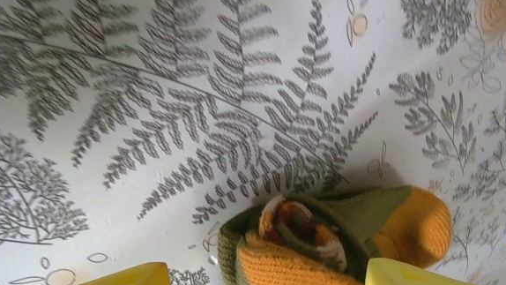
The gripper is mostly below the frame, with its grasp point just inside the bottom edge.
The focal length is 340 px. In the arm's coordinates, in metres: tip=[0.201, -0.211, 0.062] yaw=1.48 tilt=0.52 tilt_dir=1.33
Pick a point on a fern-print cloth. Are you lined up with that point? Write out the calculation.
Fern-print cloth: pixel (169, 85)
Spot straight below the gripper: (203, 186)
Offset right in the image ≈ -0.006 m
Offset up in the image ≈ 0.042 m
Image right, in the arm's axes = (cos(yaw), sin(yaw)) = (cos(1.48), sin(1.48)) = (0.091, 0.996)
Image up, in the arm's axes = (-sin(yaw), cos(yaw)) = (-0.996, 0.091)
Move = offset right × image right + offset up × image up = -0.006 × (0.091, 0.996) + 0.042 × (-0.996, 0.091) = (-0.042, -0.002) m
New position = tip + move = (0.201, -0.211) + (-0.042, -0.002) = (0.159, -0.213) m
Length of the move = √((-0.042)² + (-0.002)²) = 0.042 m
Lined up (within 0.02 m)? 0.042 ≥ 0.02, so no
